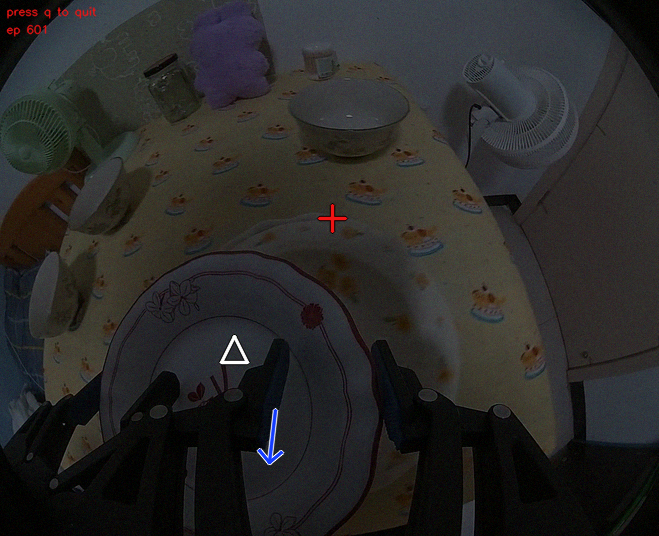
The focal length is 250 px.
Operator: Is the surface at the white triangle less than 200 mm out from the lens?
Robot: Yes.
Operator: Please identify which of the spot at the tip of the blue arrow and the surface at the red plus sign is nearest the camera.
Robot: The spot at the tip of the blue arrow.
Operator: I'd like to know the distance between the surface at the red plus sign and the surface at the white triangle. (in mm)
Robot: Around 123 mm.
